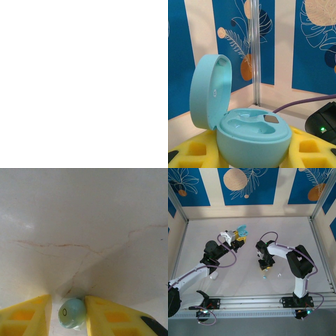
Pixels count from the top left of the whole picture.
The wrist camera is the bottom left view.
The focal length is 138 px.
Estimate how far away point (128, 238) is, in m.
0.062
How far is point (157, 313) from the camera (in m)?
0.089
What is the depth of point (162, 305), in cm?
8.4
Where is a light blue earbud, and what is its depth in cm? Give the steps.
Position in the image: (72, 313)
Endpoints: (69, 328), (75, 297)
Span in pixels = √((75 - 69)² + (328 - 297)²) = 32 px
Actual span ≈ 1.8 cm
Distance from the camera = focal length × actual span / span in pixels = 138 × 1.8 / 32 = 7.8 cm
